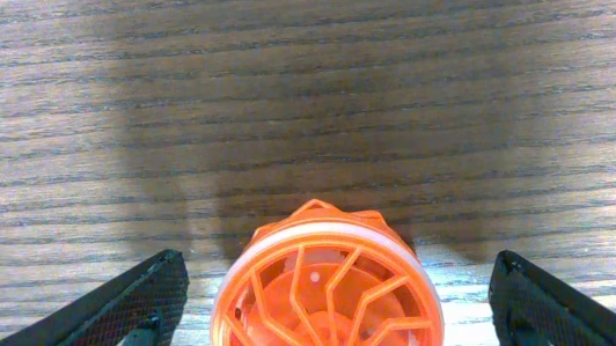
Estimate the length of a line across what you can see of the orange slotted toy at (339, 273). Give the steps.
True span: about 4.2 cm
Edge pixels: (228, 273), (424, 273)
Span in pixels = 424 - 228 = 196 px
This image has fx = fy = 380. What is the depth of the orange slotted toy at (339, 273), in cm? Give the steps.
Distance = focal length * true span / span in pixels = 380 * 4.2 / 196 = 8.1 cm
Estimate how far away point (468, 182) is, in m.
0.102
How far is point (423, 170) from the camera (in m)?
0.102
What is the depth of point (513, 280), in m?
0.089
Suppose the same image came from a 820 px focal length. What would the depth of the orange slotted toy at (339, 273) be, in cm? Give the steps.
Distance = focal length * true span / span in pixels = 820 * 4.2 / 196 = 17.6 cm
